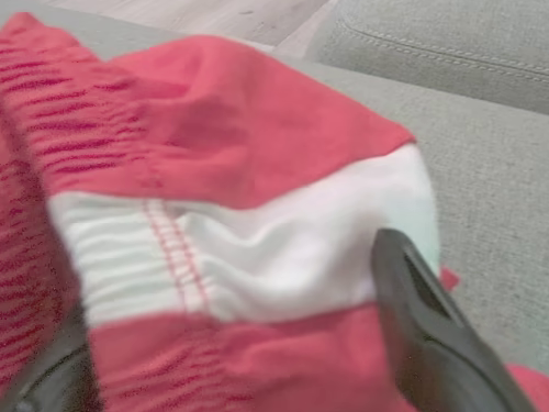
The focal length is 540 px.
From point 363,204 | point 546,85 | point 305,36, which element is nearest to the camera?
point 363,204

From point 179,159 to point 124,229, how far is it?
17 millimetres

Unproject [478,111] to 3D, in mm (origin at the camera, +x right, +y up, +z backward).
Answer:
(99, 46, -268)

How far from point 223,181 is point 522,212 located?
0.14 metres

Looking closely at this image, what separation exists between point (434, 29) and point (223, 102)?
38.3 cm

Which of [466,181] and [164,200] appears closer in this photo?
[164,200]

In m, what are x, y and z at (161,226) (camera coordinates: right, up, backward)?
(-0.017, -0.003, -0.083)

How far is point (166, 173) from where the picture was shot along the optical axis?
8.7 centimetres

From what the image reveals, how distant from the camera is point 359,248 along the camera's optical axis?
10.4 centimetres

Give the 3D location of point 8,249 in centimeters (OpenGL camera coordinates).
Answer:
(-4.2, -0.7, -8.3)

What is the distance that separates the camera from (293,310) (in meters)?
0.09

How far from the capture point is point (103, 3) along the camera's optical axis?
135.2 centimetres

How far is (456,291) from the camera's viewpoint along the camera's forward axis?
163 millimetres

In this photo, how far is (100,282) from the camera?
0.246 ft

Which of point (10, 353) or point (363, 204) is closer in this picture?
point (10, 353)

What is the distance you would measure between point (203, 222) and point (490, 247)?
125 millimetres

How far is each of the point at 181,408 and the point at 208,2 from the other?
142.0 centimetres

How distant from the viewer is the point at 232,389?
79 mm

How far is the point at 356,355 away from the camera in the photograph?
0.308ft

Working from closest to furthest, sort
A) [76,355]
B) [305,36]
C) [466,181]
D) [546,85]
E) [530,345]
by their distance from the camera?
[76,355] < [530,345] < [466,181] < [546,85] < [305,36]

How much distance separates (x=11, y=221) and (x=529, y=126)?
24.0cm

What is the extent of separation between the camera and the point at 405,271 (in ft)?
0.31

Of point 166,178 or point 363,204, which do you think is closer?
point 166,178
